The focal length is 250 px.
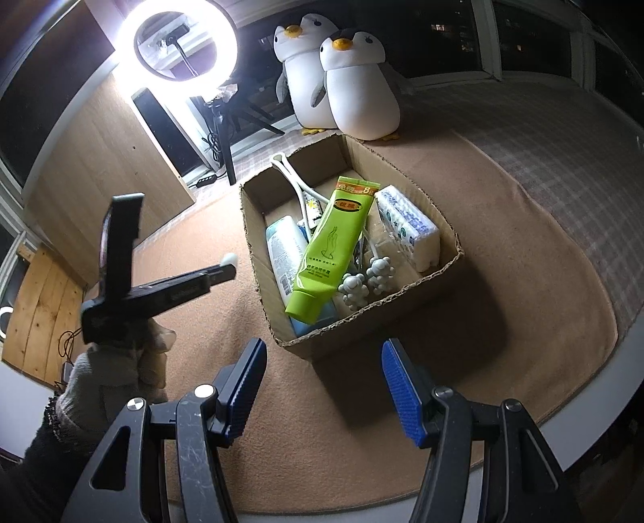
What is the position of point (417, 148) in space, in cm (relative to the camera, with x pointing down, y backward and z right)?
(-20.7, -34.0, 15.1)

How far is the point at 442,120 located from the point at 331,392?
0.496m

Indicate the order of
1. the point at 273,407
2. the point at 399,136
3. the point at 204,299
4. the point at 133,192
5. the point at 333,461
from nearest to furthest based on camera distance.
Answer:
the point at 333,461 → the point at 273,407 → the point at 204,299 → the point at 399,136 → the point at 133,192

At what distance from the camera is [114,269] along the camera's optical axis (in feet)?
0.437

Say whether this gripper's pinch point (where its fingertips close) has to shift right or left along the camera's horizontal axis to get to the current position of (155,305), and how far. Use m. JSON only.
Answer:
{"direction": "left", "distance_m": 0.125}

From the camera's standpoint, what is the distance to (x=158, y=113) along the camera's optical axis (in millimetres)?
405

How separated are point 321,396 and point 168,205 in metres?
0.541

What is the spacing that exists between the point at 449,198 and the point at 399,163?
0.342ft

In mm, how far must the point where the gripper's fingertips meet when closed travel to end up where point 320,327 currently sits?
87

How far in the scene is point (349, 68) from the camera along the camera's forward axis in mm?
273

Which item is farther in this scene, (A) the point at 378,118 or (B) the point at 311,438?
(A) the point at 378,118

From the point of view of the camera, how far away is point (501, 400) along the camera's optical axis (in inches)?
5.86

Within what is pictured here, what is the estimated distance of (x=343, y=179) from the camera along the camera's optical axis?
0.814 ft

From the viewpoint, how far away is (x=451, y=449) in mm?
48

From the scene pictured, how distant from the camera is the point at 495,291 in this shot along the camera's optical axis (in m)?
0.197

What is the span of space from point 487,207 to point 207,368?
394mm

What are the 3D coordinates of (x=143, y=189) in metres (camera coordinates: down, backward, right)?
(-0.206, -0.444, -0.423)

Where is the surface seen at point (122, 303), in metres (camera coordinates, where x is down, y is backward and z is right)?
(0.020, -0.136, -0.145)

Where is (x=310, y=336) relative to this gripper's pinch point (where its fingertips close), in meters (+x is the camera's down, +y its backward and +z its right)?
(0.005, -0.043, -0.010)

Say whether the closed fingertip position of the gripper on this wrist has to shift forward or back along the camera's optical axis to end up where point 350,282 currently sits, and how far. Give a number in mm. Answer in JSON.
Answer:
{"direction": "forward", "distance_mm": 65}

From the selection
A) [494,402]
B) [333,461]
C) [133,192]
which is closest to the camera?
[494,402]

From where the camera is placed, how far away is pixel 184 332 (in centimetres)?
30.8

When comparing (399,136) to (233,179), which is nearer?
(399,136)

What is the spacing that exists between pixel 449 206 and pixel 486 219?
49mm

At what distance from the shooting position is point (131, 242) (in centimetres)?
14.5

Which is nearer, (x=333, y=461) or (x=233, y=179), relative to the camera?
(x=333, y=461)

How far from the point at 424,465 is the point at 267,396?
16.3 cm
